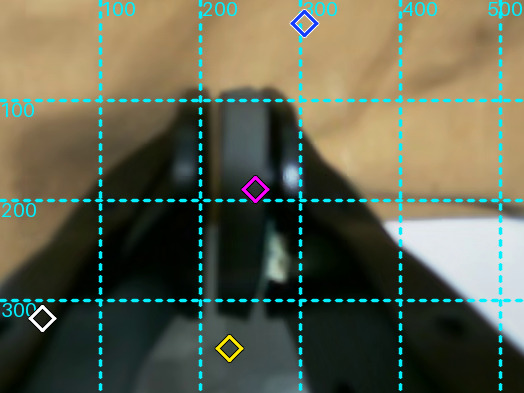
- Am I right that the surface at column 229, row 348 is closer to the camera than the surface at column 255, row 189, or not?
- No
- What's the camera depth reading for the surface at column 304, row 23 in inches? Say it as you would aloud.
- Five inches
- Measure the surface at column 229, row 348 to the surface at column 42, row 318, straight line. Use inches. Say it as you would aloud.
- Five inches
